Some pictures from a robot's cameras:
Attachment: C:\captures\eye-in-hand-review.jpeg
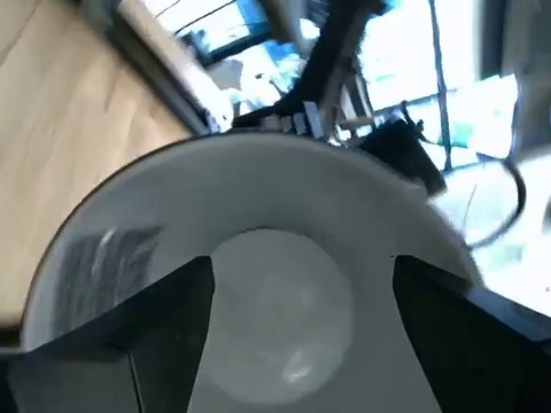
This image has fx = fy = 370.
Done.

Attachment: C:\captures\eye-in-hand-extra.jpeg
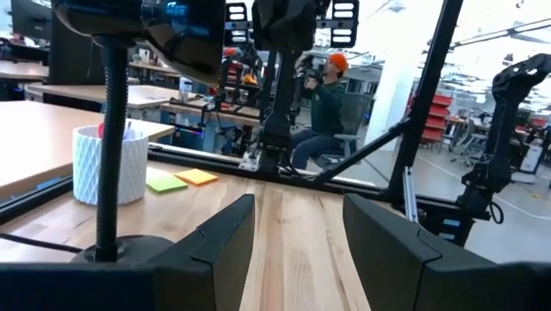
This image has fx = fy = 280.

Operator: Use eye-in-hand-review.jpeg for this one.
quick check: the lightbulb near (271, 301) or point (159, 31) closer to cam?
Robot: Going with the lightbulb near (271, 301).
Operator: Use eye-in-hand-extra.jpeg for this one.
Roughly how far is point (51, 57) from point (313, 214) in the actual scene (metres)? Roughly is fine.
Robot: About 2.38 meters.
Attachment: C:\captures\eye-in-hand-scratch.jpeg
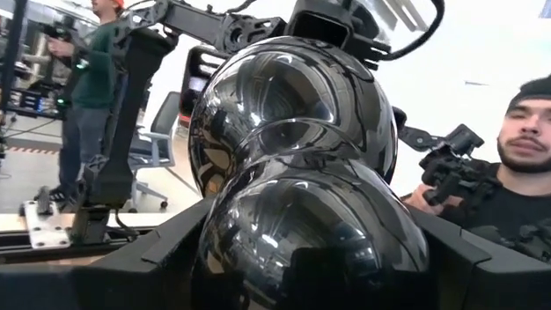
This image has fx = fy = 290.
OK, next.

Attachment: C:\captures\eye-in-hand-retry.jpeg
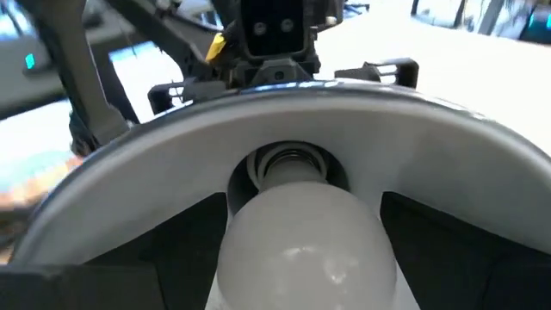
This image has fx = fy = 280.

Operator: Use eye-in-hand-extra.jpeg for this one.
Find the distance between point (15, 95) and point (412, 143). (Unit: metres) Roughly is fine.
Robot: 2.90 meters or so.
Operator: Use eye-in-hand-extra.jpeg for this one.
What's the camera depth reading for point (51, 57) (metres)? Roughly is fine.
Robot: Maybe 2.02 meters.
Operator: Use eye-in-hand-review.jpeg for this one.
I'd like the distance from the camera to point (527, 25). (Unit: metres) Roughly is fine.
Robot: Roughly 3.13 meters from the viewpoint.
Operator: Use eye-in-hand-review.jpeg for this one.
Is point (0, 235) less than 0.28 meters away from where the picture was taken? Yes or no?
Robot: no
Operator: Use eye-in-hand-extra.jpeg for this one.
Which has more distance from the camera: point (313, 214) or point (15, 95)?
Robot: Point (15, 95), it's more distant.
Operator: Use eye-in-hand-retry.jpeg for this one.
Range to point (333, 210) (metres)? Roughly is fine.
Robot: About 0.08 meters from the camera.
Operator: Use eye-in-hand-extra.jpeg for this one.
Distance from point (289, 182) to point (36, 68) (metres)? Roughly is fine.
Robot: They're about 2.94 meters apart.
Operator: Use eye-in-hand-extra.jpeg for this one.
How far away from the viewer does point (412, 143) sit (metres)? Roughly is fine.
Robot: About 0.74 meters from the camera.
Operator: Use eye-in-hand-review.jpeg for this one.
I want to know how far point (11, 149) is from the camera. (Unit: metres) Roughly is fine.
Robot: 0.38 meters or so.
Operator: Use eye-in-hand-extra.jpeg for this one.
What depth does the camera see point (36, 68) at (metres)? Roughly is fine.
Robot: About 2.50 meters.
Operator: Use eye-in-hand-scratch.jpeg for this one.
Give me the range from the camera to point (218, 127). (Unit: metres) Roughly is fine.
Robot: It's 0.11 meters away.
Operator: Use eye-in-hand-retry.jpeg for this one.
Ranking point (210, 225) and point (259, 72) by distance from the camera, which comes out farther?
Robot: That would be point (259, 72).
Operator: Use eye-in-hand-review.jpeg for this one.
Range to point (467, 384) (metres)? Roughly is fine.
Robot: About 0.07 meters from the camera.
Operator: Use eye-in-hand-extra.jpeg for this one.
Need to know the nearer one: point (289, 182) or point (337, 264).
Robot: Closer: point (337, 264)
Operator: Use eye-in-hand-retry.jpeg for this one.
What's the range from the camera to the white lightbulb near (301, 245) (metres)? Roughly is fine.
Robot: Its depth is about 0.07 meters.
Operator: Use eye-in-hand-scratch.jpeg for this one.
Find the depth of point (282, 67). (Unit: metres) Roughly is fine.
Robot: Roughly 0.11 meters.
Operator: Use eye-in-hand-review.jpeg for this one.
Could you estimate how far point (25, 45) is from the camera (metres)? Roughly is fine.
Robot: Maybe 0.43 meters.
